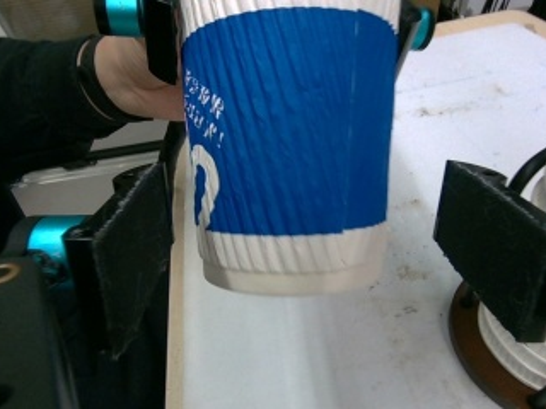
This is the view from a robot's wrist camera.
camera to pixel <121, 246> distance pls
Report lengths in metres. 0.080
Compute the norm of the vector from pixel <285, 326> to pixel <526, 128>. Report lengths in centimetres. 32.8
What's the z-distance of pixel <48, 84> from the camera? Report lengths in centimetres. 28.5
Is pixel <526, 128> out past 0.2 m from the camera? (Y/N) Y
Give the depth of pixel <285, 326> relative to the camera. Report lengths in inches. 10.3
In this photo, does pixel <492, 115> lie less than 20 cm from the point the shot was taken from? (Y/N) N
